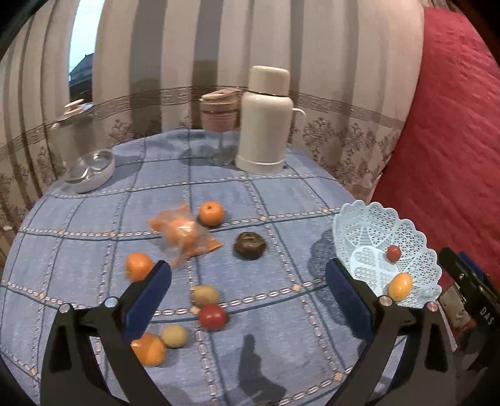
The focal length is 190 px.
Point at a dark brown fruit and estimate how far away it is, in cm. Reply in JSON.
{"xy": [250, 246], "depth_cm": 25.0}
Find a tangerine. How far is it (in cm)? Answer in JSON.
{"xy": [211, 213], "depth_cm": 28.4}
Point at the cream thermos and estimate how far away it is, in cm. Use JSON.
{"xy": [264, 125], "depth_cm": 38.0}
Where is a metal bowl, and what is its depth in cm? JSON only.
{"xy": [91, 170], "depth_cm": 35.0}
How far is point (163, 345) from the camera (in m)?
0.138
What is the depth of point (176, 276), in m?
0.222
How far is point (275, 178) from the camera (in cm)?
42.2
